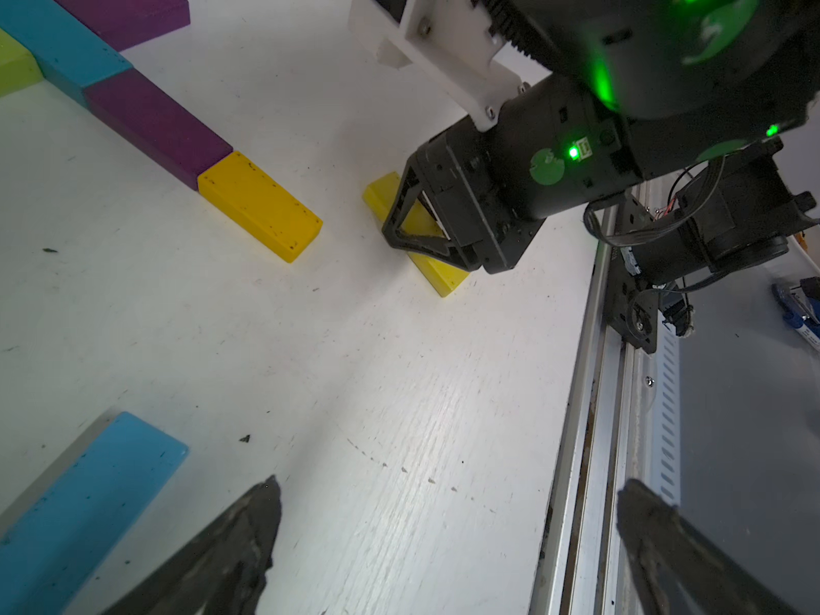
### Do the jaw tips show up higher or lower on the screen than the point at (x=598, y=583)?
In the camera image, the jaw tips appear higher than the point at (x=598, y=583).

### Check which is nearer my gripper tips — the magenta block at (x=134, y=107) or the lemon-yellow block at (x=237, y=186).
It's the lemon-yellow block that's closer.

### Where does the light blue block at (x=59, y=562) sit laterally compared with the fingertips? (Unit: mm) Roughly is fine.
132 millimeters to the left, more or less.

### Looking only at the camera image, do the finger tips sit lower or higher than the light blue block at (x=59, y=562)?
The finger tips are higher in the camera image.

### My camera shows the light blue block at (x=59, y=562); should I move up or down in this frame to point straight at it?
Should be down.

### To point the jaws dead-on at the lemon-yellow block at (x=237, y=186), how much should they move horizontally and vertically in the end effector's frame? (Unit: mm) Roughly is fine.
Move the gripper 117 millimeters to the left and 56 millimeters up.

